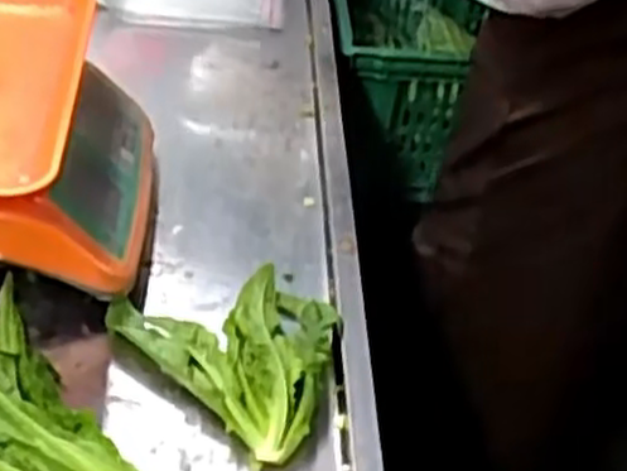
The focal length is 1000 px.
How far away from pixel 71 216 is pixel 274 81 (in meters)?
0.349

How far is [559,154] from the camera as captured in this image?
78.7cm

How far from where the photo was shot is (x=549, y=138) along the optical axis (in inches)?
30.96

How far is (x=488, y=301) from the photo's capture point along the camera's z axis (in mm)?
916

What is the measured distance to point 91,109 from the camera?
2.489 feet

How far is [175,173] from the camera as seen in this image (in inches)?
32.99

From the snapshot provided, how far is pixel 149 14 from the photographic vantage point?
102.4cm

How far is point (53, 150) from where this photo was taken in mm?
640

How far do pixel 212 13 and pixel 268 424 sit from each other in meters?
0.558

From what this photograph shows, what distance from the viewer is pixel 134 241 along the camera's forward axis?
2.349 ft

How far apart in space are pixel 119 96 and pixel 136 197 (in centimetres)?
10.2

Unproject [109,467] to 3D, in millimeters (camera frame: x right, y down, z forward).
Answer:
(-115, 131, 546)

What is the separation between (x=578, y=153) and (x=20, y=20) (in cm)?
44.0

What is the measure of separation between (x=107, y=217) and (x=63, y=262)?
51mm

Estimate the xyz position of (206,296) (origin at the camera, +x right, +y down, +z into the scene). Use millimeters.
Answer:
(-79, 45, 729)

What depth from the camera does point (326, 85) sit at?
0.975m

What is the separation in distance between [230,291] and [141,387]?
11.0cm

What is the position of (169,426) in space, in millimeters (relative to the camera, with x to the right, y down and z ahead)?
(-92, 122, 624)
